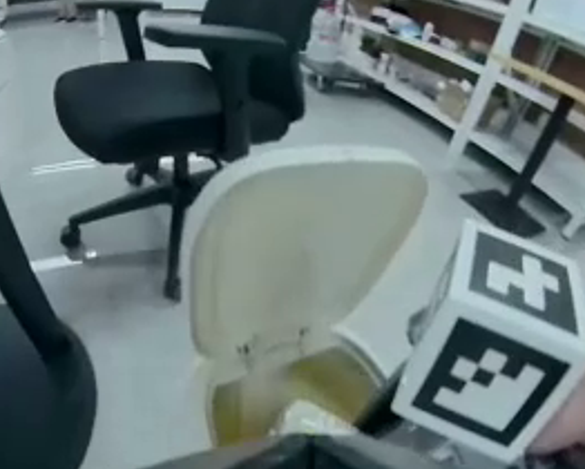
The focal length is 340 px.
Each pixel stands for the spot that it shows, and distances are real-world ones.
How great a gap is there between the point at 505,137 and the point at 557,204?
0.633 m

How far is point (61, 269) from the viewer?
83.6cm

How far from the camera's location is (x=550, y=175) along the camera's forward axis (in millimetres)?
1830

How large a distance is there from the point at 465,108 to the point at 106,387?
2485 millimetres

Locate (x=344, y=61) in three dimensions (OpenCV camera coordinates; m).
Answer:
(0.518, -1.749, 3.203)

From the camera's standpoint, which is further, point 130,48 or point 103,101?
point 130,48

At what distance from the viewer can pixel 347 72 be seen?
2824mm

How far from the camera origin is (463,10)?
2.420 meters

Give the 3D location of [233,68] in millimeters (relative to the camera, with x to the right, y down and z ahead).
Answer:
(-104, -295, 565)

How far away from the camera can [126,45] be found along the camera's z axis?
87.2cm

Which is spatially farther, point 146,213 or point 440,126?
point 440,126

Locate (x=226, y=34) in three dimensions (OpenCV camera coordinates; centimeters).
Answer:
(-10.6, -32.4, 50.4)

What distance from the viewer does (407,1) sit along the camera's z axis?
9.550 ft

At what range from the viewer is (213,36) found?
1.598 feet

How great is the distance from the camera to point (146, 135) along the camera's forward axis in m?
0.587

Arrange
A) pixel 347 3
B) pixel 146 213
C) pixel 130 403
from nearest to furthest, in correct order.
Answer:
pixel 130 403
pixel 146 213
pixel 347 3

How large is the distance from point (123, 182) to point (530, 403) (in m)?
1.335

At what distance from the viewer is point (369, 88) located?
9.574 ft

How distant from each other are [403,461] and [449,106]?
8.548 feet

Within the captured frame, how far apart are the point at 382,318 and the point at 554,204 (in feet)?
5.904

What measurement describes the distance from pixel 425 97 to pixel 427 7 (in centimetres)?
104.4

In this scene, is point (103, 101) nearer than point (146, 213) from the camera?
Yes

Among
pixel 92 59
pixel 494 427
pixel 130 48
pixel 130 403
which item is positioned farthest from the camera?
pixel 92 59
